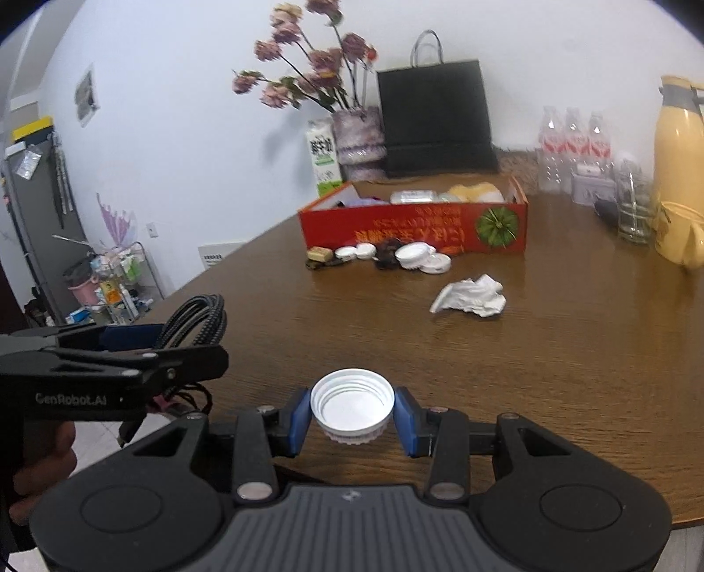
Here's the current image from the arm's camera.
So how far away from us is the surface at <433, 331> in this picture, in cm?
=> Approximately 29.0 cm
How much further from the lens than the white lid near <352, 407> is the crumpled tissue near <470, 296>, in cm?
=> Approximately 15.2 cm
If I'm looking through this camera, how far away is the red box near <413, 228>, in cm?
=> Approximately 42.7 cm
